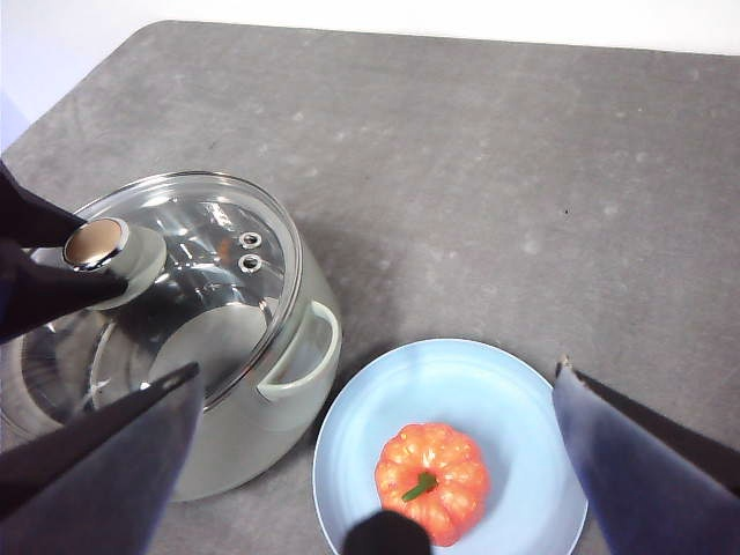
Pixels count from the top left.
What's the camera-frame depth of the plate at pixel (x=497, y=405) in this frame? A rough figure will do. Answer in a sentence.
The plate at pixel (x=497, y=405) sits about 17 inches away.
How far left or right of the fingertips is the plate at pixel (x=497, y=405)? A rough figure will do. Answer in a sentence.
I'd say 4 inches right.
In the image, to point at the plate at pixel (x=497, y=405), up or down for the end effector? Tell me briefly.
Down.
